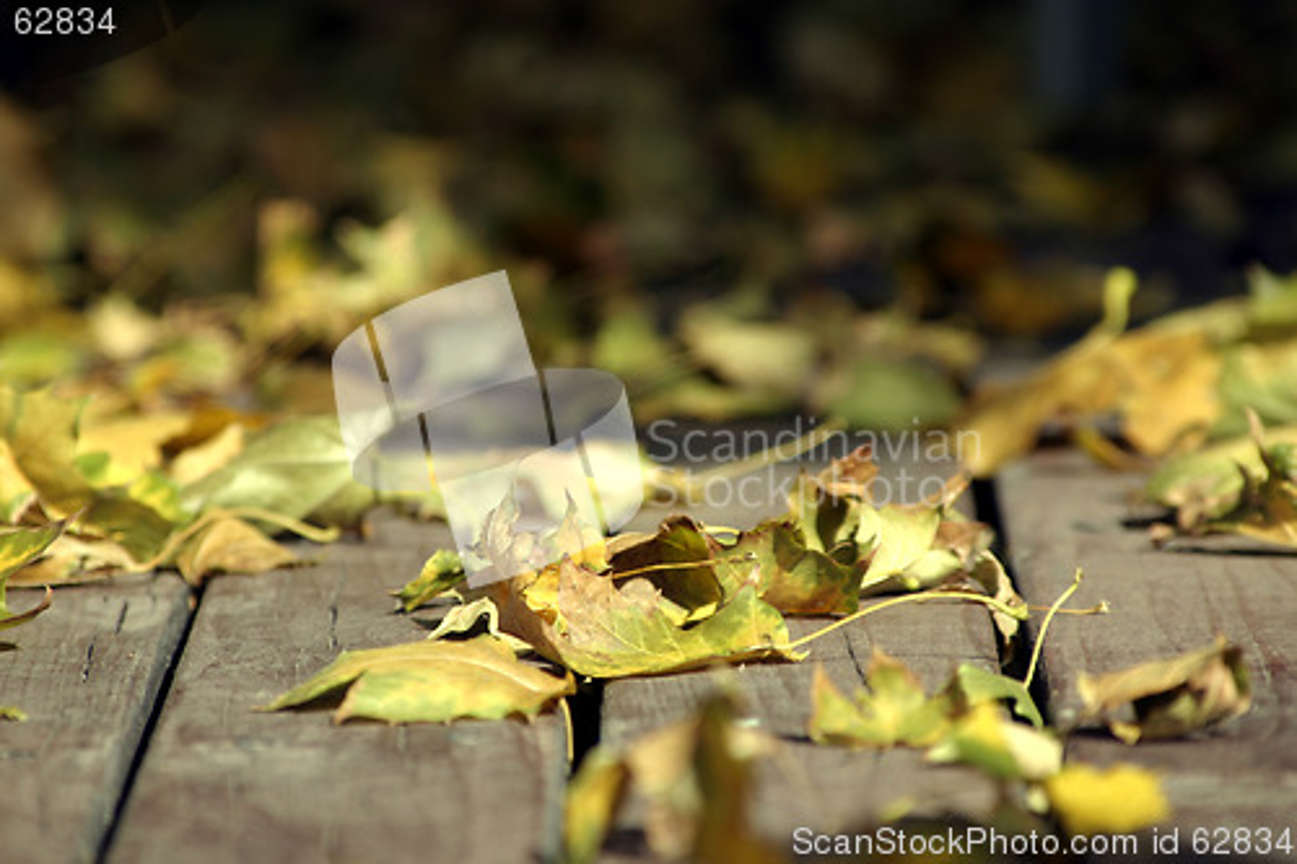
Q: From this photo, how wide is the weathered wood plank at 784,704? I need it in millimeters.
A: 141 mm.
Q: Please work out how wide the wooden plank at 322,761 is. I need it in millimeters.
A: 136 mm.
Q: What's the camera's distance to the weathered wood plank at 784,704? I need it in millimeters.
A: 881 mm.
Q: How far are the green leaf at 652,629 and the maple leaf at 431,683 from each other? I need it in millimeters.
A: 83 mm.
